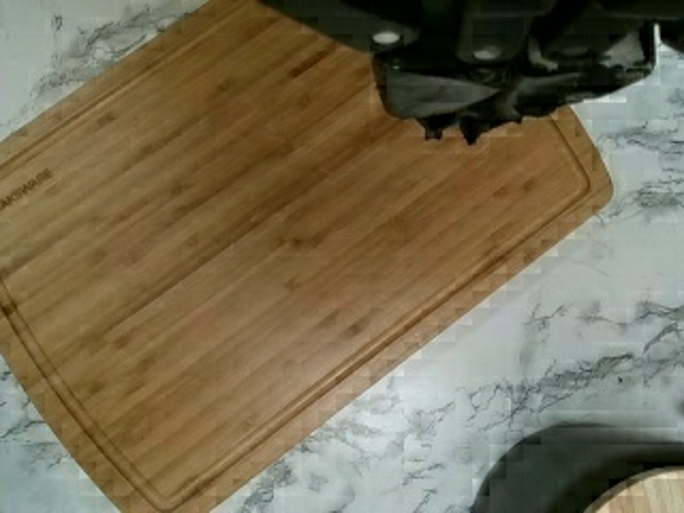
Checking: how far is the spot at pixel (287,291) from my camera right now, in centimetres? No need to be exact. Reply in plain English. The spot at pixel (287,291) is at a depth of 45 centimetres.
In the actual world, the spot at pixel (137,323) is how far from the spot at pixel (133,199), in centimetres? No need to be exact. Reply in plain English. As the crow flies, the spot at pixel (137,323) to the spot at pixel (133,199) is 9 centimetres.
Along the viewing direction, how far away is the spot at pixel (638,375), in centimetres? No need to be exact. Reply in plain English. From where the picture was taken, the spot at pixel (638,375) is about 46 centimetres away.
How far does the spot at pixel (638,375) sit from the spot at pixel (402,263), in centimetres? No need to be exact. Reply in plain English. The Euclidean distance from the spot at pixel (402,263) to the spot at pixel (638,375) measures 18 centimetres.
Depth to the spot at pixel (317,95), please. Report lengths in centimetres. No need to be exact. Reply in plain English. The camera sees the spot at pixel (317,95) at a depth of 48 centimetres.
